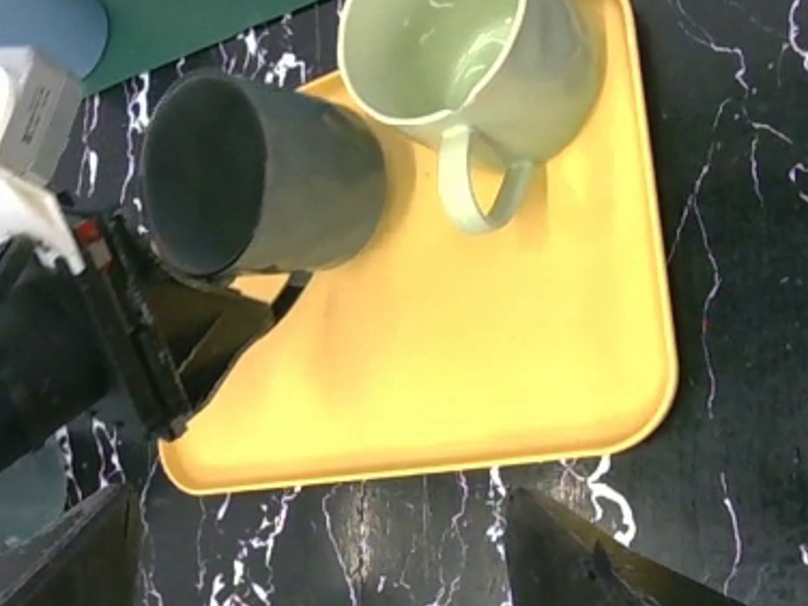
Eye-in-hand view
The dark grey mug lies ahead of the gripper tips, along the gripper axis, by nine inches.
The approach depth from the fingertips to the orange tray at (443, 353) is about eight inches.
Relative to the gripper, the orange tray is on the right.
